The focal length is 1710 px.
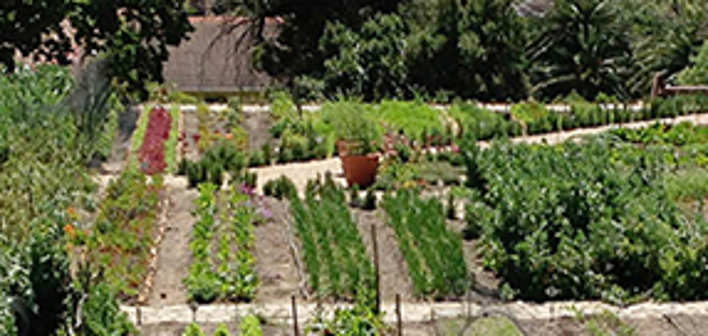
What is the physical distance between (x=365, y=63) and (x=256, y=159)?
948 cm

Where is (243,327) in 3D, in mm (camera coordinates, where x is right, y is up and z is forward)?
(-1065, -1552, 16783)

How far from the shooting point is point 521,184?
2036 centimetres

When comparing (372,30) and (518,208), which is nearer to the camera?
(518,208)

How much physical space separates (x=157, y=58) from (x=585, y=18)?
9441mm

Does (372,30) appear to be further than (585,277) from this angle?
Yes

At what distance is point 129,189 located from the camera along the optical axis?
2245cm

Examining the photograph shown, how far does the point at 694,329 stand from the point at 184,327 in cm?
518

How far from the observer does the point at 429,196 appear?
2304cm

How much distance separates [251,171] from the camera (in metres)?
25.3

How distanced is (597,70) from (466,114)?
7446 millimetres

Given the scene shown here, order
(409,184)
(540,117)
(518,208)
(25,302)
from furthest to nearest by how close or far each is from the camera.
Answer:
1. (540,117)
2. (409,184)
3. (518,208)
4. (25,302)

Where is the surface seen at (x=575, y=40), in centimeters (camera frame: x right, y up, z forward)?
(472, 273, 3642)

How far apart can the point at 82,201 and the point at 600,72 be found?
16707 mm

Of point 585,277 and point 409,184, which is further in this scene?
point 409,184

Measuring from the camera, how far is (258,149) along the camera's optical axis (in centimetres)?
2703

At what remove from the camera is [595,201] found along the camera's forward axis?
19795 millimetres

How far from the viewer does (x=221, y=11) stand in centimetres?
4391

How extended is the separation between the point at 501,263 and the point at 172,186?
22.7ft

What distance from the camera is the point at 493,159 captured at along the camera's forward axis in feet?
73.6

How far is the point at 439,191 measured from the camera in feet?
78.6

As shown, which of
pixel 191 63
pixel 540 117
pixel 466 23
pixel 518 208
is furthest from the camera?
pixel 191 63

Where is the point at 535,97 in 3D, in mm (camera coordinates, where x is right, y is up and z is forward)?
(3704, 1442, 34820)
